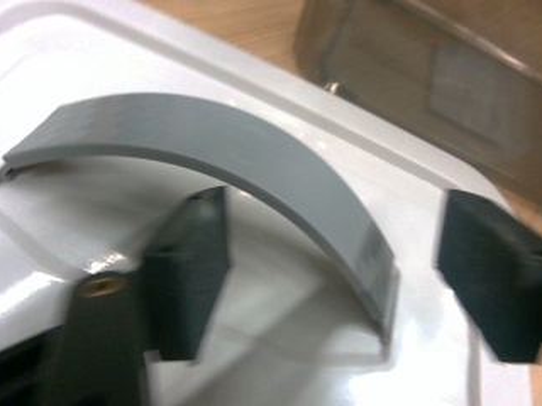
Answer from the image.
Query: Which would the camera see as farther away: the spot at (359, 17) or the spot at (471, 383)? Reply in plain English.
Result: That's the spot at (359, 17).
Query: Which would the camera see as farther away: the spot at (429, 389) or the spot at (388, 197)? Reply in plain English.
Result: That's the spot at (388, 197).
Query: Which would the camera see as farther away: the white lid at (51, 254) or the spot at (517, 139)? Reply in plain English.
Result: That's the spot at (517, 139).
Query: Which would the camera see as farther away: the spot at (97, 148) or the spot at (425, 115)? Reply in plain English.
Result: That's the spot at (425, 115).
Query: Let me check the distance from the white lid at (51, 254) to the spot at (517, 139). Roughly is fine. Reply in plain English.
Result: Estimated: 23 centimeters.
